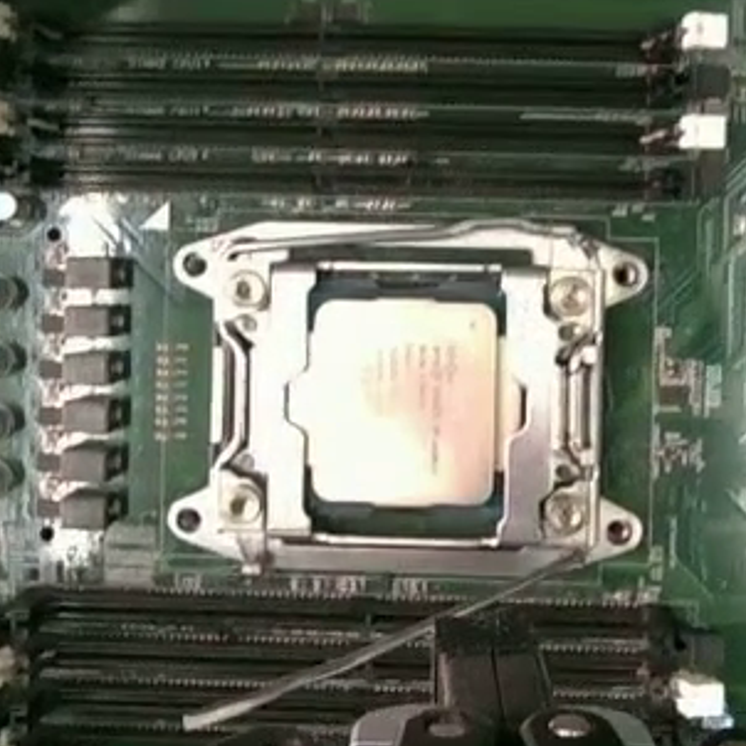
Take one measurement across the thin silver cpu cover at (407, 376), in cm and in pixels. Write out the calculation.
True size ≈ 7.1 cm
Endpoints: (407, 226), (407, 557)
Size in pixels = 557 − 226 = 331 px
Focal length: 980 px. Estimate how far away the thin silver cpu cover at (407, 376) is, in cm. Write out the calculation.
Depth = focal length × true size / size in pixels = 980 × 7.1 / 331 = 21.0 cm
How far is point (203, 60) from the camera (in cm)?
21.5
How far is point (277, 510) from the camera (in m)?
0.208
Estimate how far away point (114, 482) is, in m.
0.215
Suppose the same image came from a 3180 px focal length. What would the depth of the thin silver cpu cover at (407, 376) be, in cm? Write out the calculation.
Depth = focal length × true size / size in pixels = 3180 × 7.1 / 331 = 68.2 cm
